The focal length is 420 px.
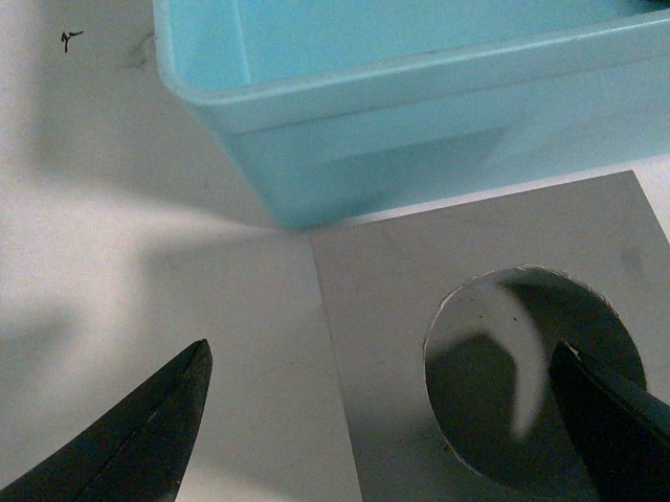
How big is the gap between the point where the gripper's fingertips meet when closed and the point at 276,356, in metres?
0.082

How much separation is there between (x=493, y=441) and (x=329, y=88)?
9.0 centimetres

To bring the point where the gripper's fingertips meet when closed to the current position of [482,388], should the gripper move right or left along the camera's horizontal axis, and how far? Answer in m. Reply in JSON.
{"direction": "right", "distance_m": 0.027}

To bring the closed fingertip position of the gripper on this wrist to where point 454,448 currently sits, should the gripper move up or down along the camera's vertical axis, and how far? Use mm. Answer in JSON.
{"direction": "down", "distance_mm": 22}

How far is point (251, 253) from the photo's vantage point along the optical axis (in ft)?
0.618

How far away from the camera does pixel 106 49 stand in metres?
0.227

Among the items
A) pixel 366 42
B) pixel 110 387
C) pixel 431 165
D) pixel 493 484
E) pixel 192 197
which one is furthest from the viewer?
pixel 366 42

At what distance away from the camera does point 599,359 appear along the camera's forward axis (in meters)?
0.105

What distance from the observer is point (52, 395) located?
6.75 inches

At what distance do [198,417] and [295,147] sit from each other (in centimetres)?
7.3

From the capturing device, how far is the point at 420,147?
132mm

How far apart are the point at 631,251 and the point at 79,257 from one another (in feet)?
0.689

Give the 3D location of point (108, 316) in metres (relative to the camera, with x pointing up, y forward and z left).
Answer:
(-0.026, 0.181, 0.099)

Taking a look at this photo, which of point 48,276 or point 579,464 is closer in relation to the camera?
point 579,464

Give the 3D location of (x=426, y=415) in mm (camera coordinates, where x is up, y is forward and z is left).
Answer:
(-35, 91, -20)

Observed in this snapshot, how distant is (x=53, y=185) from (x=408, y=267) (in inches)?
7.39

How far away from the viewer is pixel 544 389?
104mm

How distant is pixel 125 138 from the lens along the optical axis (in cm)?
20.9

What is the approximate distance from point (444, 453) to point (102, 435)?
0.219 ft

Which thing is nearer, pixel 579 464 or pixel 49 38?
pixel 579 464

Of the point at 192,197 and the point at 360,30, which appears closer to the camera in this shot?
the point at 192,197

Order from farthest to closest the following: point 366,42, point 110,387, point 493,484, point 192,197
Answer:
point 366,42 → point 192,197 → point 110,387 → point 493,484

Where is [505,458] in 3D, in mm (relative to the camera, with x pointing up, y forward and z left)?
(-47, 96, -39)

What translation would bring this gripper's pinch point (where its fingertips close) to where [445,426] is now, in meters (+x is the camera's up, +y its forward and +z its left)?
(-0.018, -0.003, -0.017)

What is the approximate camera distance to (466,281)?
100 millimetres

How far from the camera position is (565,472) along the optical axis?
0.095 metres

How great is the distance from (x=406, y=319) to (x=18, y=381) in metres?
0.171
